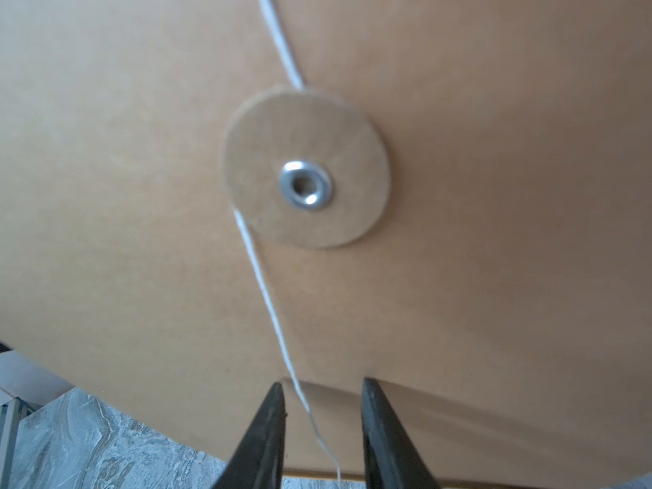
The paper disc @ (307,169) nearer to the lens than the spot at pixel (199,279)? yes
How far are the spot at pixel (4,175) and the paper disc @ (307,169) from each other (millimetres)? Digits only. 74
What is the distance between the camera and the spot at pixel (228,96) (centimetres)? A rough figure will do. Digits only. 5
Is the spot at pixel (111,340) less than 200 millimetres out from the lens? yes
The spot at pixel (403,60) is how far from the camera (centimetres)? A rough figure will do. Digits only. 4
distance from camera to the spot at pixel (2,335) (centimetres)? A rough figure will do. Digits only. 11
